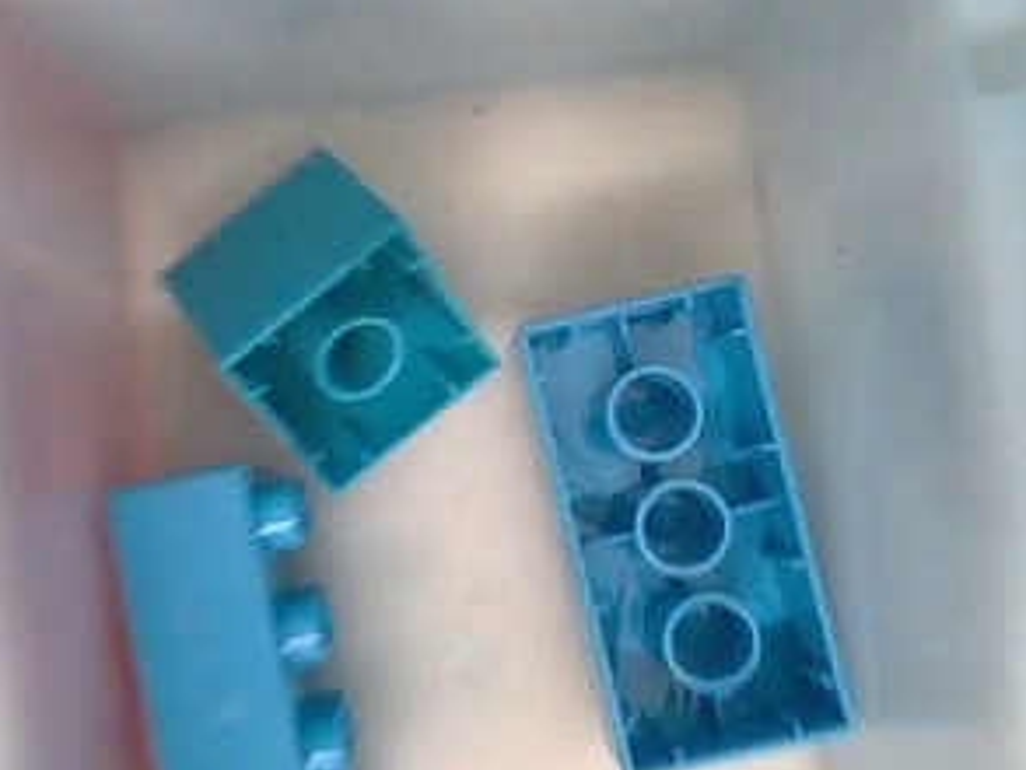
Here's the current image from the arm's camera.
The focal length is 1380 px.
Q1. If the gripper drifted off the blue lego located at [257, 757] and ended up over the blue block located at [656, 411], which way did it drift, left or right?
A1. right

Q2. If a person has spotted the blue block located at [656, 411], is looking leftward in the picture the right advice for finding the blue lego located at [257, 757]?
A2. yes

